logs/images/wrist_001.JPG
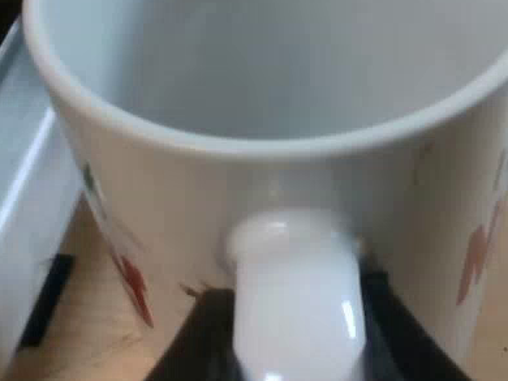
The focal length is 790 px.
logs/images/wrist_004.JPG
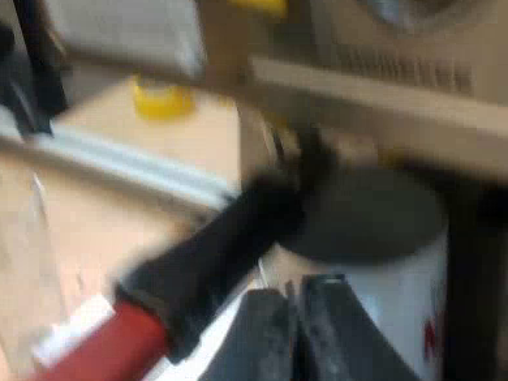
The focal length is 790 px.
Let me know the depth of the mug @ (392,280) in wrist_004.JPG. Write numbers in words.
thirty-one centimetres
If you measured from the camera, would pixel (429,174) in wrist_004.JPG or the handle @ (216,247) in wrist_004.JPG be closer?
the handle @ (216,247) in wrist_004.JPG
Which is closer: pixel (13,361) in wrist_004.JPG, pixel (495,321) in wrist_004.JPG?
pixel (495,321) in wrist_004.JPG
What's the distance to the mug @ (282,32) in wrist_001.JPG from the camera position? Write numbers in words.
eighteen centimetres
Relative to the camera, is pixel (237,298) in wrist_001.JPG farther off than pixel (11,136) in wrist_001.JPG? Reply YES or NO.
NO
